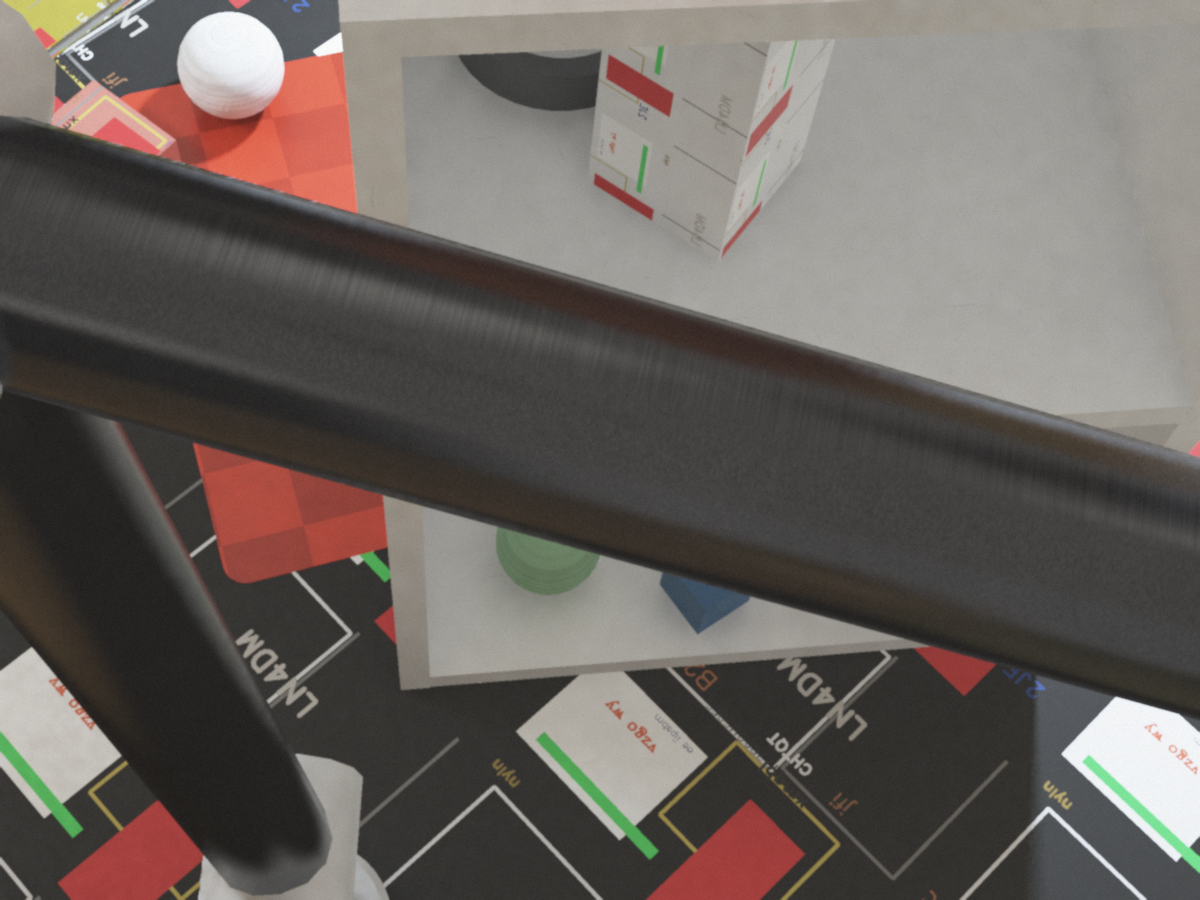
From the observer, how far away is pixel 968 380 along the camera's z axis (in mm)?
750

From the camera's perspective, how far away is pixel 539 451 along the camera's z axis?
31.3 cm

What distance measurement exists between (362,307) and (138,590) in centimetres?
17.1

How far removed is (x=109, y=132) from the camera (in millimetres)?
1082

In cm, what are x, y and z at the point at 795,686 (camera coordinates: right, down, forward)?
(10.7, 12.9, 98.3)

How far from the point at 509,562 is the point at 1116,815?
1.155 ft

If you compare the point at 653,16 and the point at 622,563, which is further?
the point at 622,563

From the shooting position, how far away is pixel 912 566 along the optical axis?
1.048ft

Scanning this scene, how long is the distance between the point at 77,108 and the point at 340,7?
0.663 metres

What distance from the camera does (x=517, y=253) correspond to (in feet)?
2.500

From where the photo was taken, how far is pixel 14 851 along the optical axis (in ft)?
3.002

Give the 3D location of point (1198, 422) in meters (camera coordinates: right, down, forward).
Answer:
(0.255, -0.012, 0.766)

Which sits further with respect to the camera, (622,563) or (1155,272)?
(622,563)

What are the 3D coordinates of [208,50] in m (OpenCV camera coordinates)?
(-0.233, -0.238, 1.070)

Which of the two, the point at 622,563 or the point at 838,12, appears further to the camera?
the point at 622,563

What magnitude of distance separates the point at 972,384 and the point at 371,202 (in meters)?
0.303

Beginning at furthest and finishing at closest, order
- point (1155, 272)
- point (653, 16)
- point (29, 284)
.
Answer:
point (1155, 272) > point (653, 16) > point (29, 284)

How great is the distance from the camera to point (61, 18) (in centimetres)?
113.4

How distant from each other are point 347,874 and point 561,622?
26.1cm

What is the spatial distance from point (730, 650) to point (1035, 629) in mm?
653

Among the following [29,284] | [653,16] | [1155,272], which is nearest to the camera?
[29,284]

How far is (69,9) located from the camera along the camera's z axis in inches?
44.80

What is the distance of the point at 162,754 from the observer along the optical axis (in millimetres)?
543
